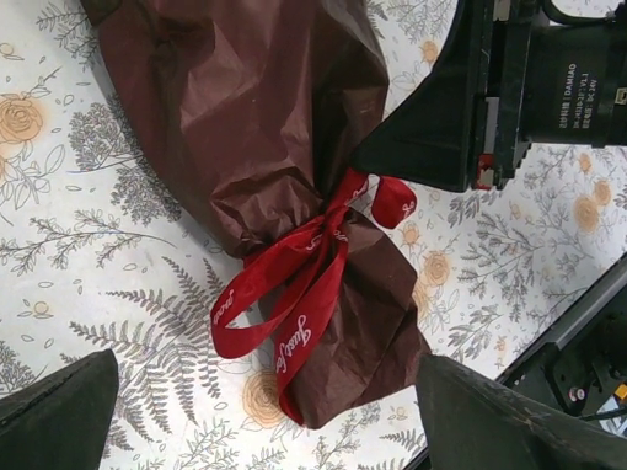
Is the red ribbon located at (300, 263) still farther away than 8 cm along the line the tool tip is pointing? Yep.
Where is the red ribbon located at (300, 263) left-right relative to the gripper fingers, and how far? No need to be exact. Estimate: 0.02 m to the right.
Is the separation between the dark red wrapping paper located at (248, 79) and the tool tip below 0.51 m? Yep.
